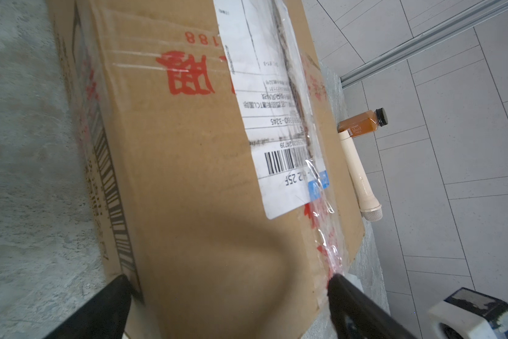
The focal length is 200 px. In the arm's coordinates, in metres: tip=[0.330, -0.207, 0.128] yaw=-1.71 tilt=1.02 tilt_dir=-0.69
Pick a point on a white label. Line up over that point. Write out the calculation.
White label: at (262, 99)
Going straight down, the gripper lands at: (226, 286)
Offset right in the picture ≈ 0.009 m
Offset up in the picture ≈ 0.087 m
Picture right, in the arm's axes = (cos(yaw), sin(yaw)) = (cos(-1.71), sin(-1.71)) = (-0.139, -0.990)
Picture up, in the arm's axes = (-sin(yaw), cos(yaw)) = (0.990, -0.139)
Move = offset right * picture right + offset up * picture up = 0.009 * (-0.139, -0.990) + 0.087 * (0.990, -0.139) = (0.085, -0.021) m
New position = tip + move = (0.330, -0.207) + (0.085, -0.021) = (0.415, -0.228) m
Length of the move = sqrt(0.085^2 + (-0.021)^2) = 0.088 m
Already lined up (within 0.02 m)? 0.088 >= 0.02, so no
